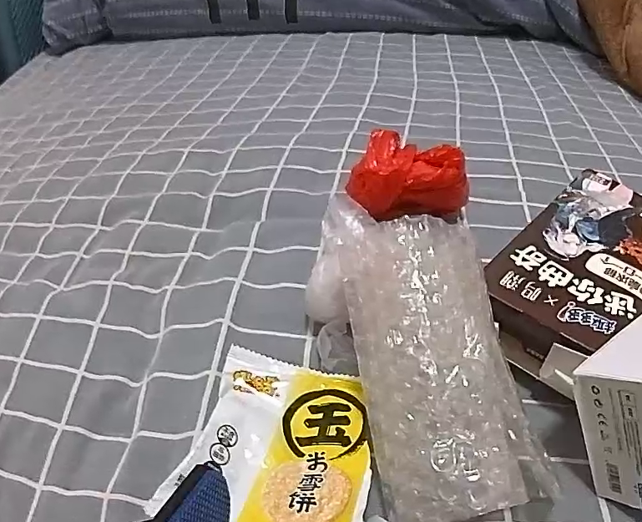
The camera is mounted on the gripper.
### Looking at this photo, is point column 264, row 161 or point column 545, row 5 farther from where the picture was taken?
Point column 545, row 5

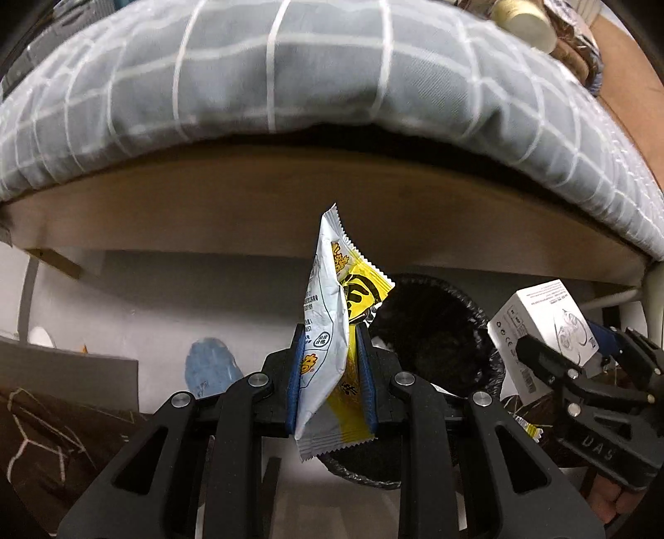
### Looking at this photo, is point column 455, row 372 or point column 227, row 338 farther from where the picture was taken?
Point column 227, row 338

